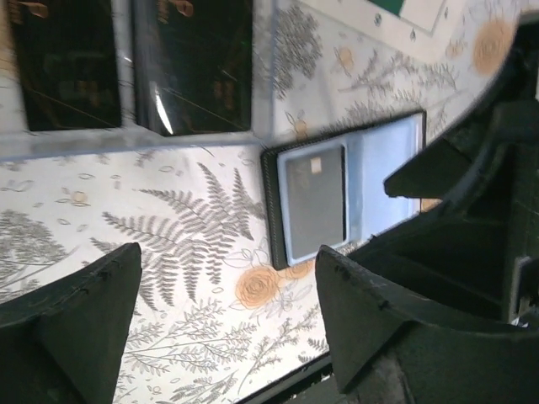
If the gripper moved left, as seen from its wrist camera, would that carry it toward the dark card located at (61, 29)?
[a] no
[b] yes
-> [b] yes
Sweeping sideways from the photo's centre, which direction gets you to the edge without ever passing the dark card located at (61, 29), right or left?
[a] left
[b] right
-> [b] right
